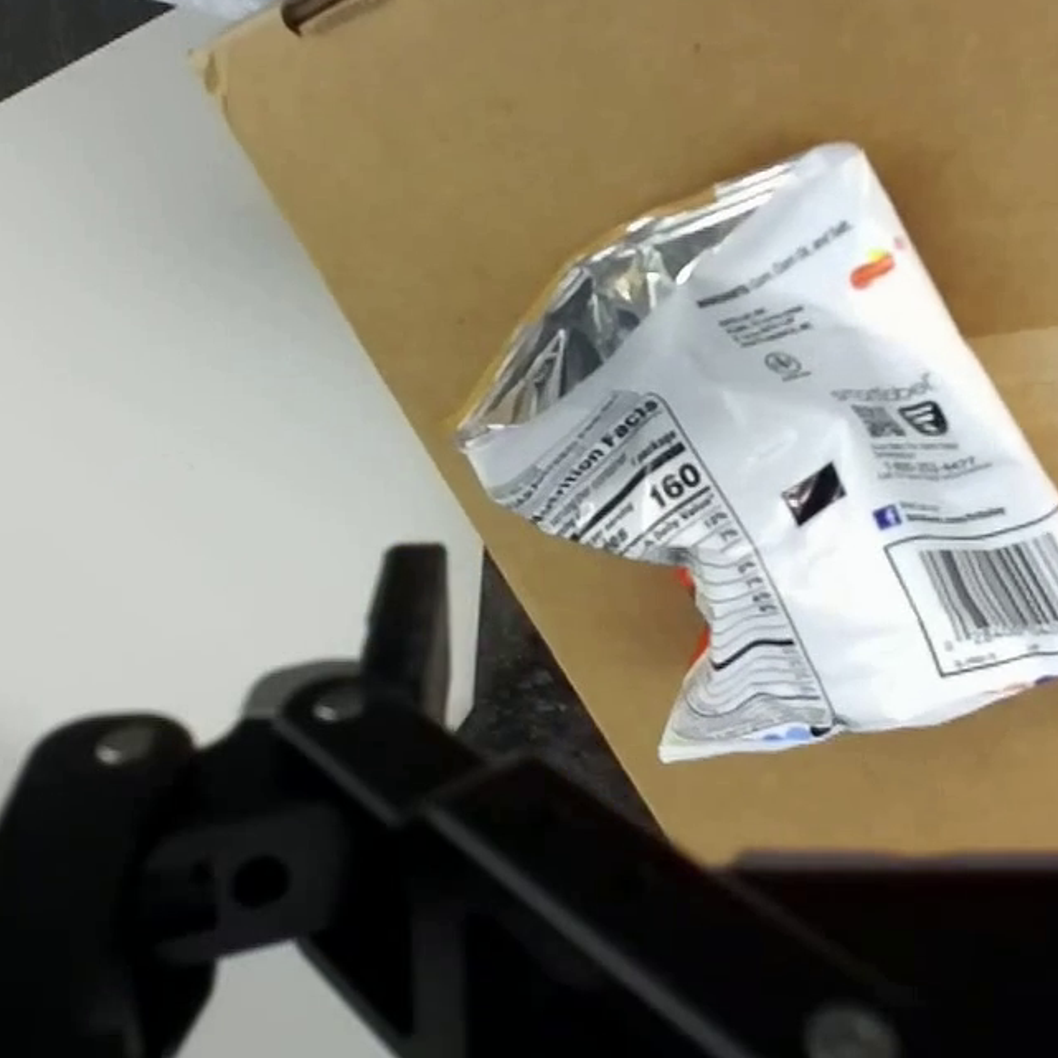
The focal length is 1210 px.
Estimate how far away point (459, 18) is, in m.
0.265
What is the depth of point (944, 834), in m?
0.358
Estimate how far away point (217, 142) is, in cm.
95.5
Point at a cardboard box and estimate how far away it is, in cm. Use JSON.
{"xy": [621, 32], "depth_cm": 24.8}
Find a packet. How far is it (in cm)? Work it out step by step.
Pixel: (738, 423)
Edges: (621, 230), (907, 726)
Span in the image = √((907 − 621)² + (726 − 230)²) = 573 px
True span ≈ 13.7 cm
Distance from the camera = focal length × true span ÷ span in the image = 1210 × 13.7 ÷ 573 = 28.9 cm
